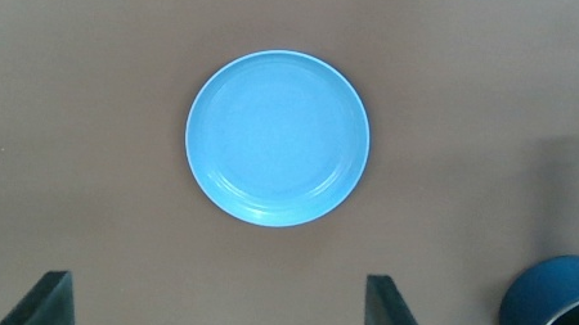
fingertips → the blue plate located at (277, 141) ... 39.7 cm
